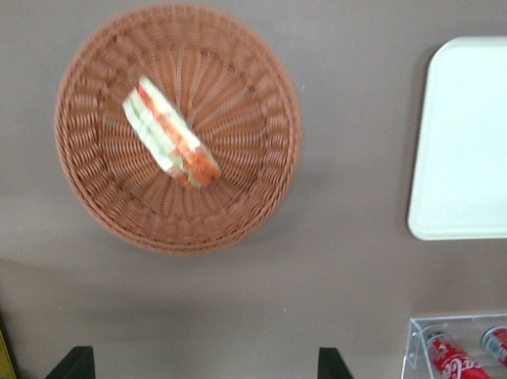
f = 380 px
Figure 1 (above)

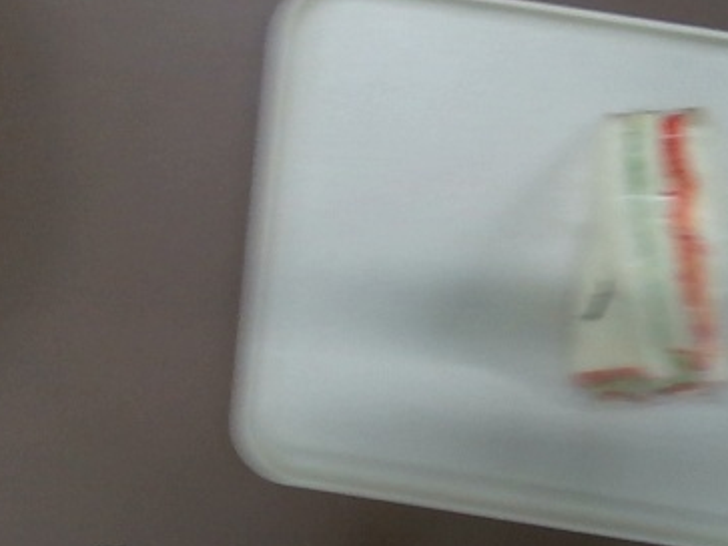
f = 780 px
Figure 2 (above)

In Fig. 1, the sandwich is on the left.
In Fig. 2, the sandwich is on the right.
